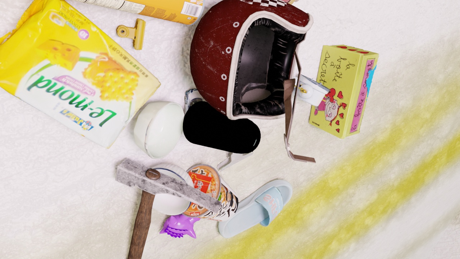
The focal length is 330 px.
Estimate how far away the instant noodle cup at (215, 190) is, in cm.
78.4
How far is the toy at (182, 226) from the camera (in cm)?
80.3
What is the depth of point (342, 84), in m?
0.816
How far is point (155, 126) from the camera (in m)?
0.614
